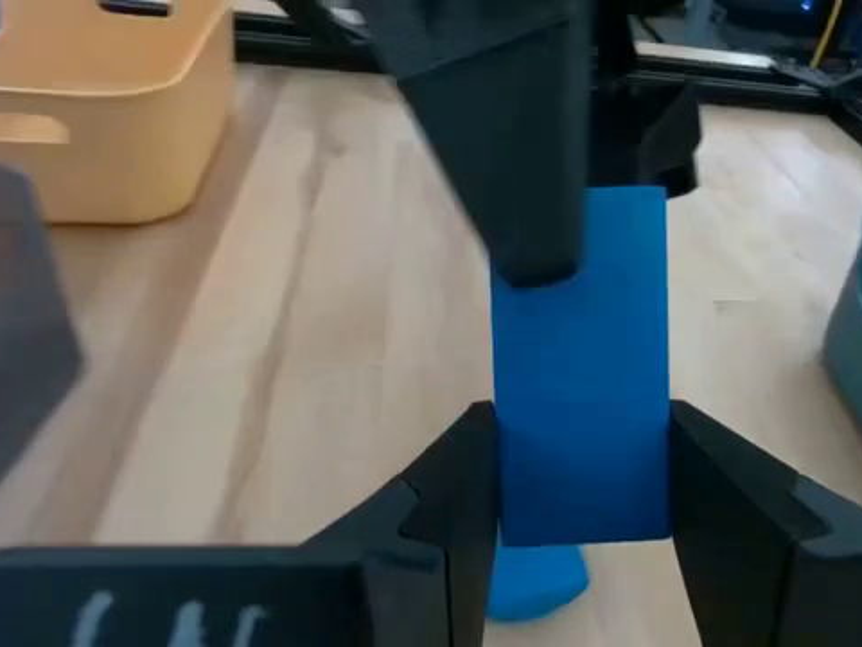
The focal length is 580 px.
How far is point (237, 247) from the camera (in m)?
0.32
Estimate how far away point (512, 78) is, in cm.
8.7
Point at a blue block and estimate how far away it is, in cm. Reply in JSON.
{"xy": [577, 329], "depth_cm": 9.8}
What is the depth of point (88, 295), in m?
0.28
